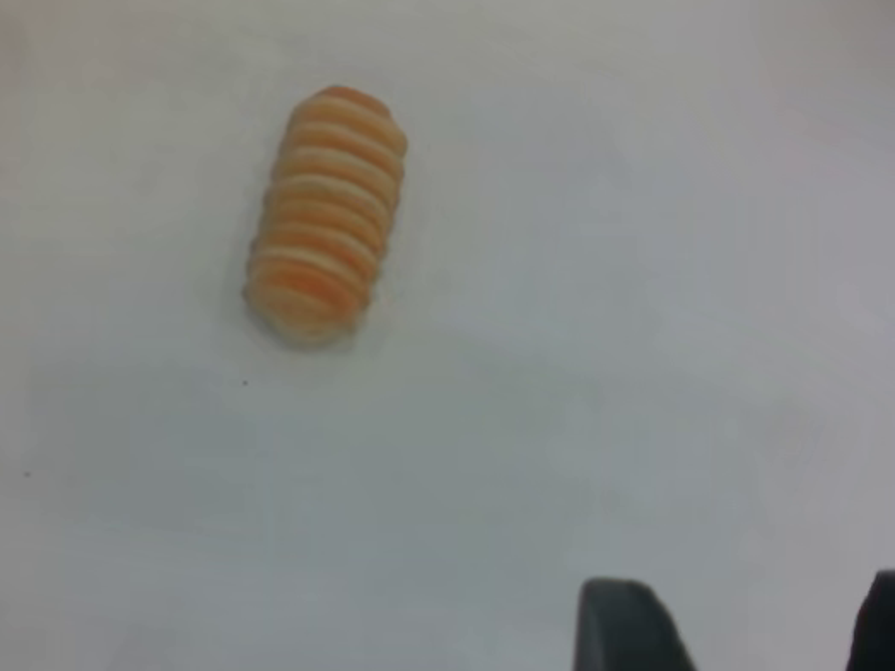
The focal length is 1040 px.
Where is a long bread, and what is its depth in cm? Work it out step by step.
Pixel: (323, 214)
Endpoints: (263, 201), (389, 232)
Apparent span = √((389 - 263)² + (232 - 201)²) = 130 px
Physical span ≈ 6.2 cm
Distance = focal length · physical span / apparent span = 1040 · 6.2 / 130 = 49.6 cm
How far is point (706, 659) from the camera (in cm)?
44.2
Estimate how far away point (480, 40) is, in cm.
61.1
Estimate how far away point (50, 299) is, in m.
0.493
